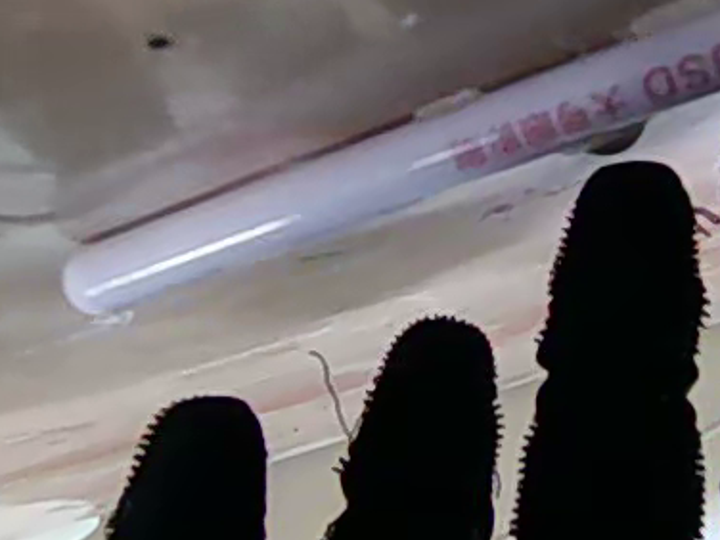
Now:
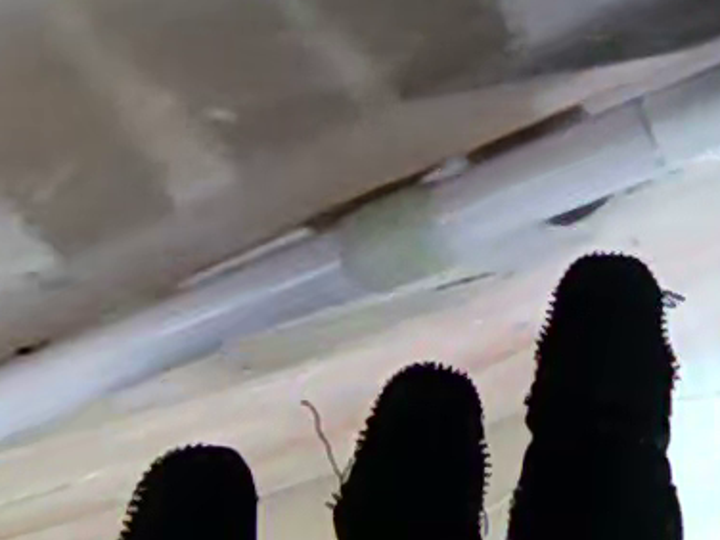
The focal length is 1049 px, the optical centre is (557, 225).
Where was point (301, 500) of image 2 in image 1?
hidden
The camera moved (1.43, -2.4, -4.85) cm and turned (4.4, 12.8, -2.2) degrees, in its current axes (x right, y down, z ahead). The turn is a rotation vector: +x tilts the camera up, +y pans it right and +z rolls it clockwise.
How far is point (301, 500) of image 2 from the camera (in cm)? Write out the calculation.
Match in image 1: hidden, so can't triangulate
Depth by eye ≈ 44.3 cm
